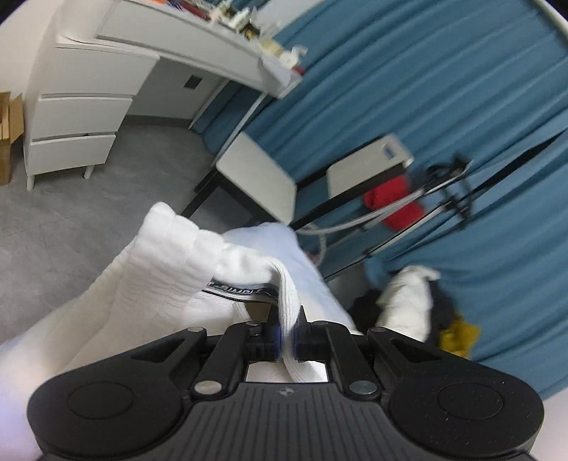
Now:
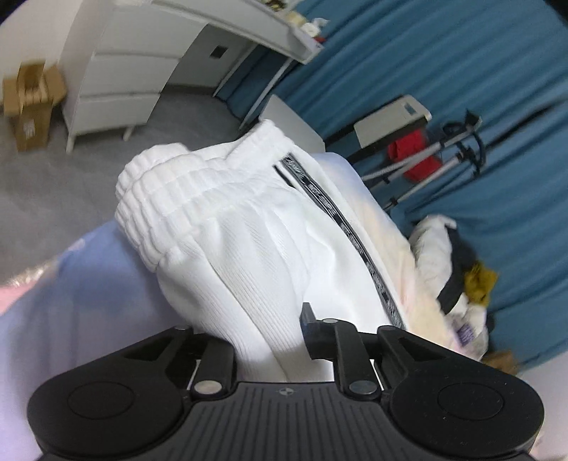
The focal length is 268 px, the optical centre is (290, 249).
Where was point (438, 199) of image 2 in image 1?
[421, 248]
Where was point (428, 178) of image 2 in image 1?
[407, 230]
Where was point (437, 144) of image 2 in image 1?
[420, 190]
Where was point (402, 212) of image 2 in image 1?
[379, 261]
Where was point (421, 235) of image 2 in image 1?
[394, 294]
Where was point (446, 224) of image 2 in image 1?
[426, 277]
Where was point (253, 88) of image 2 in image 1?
[227, 122]
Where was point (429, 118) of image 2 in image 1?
[409, 162]
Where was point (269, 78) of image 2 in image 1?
[244, 112]
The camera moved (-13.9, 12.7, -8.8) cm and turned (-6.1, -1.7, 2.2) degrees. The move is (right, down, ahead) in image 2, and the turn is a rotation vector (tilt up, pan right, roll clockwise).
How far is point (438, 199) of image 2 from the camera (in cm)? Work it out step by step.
Match in image 1: (421, 248)
Lens distortion: too large to triangulate
Depth by eye ≈ 136.6 cm
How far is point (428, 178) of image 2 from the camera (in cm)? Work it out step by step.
Match in image 1: (407, 230)
Lens distortion: too large to triangulate
Depth by eye ≈ 114.7 cm
